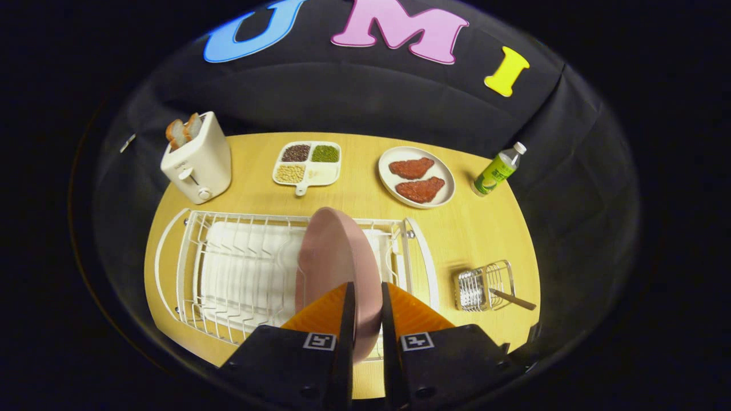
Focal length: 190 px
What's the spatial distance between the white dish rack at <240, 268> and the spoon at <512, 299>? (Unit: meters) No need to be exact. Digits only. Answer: 0.47
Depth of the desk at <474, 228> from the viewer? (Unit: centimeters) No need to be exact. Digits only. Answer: 41
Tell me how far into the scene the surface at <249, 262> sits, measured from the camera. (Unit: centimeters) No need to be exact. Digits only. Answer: 27
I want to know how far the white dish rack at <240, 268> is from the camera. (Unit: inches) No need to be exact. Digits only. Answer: 10
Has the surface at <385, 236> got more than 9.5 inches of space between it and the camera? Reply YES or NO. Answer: YES
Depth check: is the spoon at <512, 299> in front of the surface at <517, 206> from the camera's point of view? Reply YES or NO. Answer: YES
